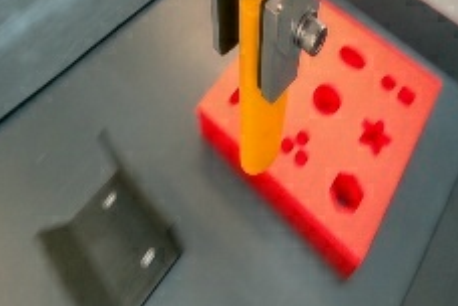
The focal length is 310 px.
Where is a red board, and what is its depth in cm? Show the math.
Location: (358, 111)
Opposite edges: (264, 196), (404, 55)
Apparent size = √((404 - 264)² + (196 - 55)²) = 199 px
Actual size ≈ 24.3 cm
Distance from the camera = focal length · actual size / apparent size = 310 · 24.3 / 199 = 37.9 cm
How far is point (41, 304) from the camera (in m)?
0.34
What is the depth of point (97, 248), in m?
0.36
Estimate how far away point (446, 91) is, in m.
0.47
